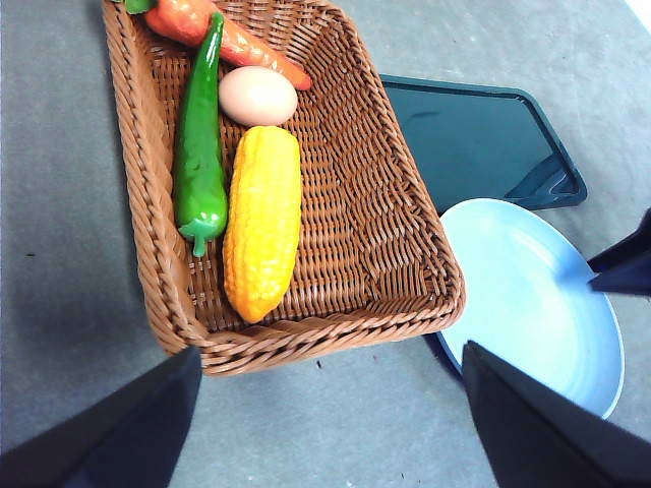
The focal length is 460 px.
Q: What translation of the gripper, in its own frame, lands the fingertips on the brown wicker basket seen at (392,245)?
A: In the end effector's own frame, reaching the brown wicker basket seen at (392,245) takes a move of 1.7 inches to the right, 1.9 inches down and 8.3 inches forward.
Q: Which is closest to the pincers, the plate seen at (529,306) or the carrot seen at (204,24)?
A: The carrot, it's closer.
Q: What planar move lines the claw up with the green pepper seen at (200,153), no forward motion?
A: You'd go 3.4 inches to the left and 0.9 inches up.
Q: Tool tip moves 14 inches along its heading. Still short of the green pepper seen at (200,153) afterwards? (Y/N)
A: N
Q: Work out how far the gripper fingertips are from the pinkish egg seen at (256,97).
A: About 10.2 inches straight-line.
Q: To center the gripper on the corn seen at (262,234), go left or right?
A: Pretty sure it's left.
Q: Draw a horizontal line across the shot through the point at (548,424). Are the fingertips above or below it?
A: The fingertips appear above the point at (548,424) in the shot.
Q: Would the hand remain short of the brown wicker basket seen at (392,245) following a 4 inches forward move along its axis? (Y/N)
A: Y
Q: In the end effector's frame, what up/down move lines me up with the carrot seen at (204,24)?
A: The up/down move of the end effector in its own frame that lines it up with the carrot seen at (204,24) is 4.0 inches up.
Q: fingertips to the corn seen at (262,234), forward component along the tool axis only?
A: Close to 6.2 inches.
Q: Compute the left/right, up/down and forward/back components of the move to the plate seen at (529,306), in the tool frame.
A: The hand-frame displacement from the fingertips to the plate seen at (529,306) is 6.8 inches to the right, 4.9 inches down and 10.4 inches forward.
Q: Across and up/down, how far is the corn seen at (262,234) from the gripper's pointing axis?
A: Aligning the claw with the corn seen at (262,234) in the tool frame takes 1.7 inches to the left and 0.8 inches down.
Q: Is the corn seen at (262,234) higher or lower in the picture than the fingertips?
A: In the picture, the corn seen at (262,234) appears higher than the fingertips.
